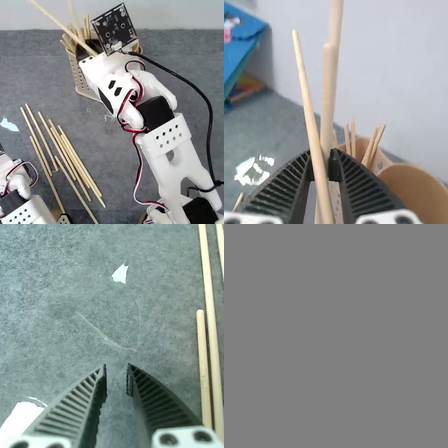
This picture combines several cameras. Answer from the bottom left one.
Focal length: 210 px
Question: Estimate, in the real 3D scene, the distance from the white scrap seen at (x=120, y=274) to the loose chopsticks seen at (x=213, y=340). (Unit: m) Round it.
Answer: They're about 0.09m apart.

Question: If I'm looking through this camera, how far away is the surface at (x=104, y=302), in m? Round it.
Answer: I'd say 0.17m.

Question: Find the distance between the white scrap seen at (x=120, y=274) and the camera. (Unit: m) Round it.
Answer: It's about 0.18m away.

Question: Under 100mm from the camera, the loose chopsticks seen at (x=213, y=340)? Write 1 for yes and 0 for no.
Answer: 0

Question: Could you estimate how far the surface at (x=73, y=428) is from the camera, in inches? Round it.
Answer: I'd estimate 3in.

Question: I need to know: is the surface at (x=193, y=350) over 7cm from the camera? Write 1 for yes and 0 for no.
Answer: 1

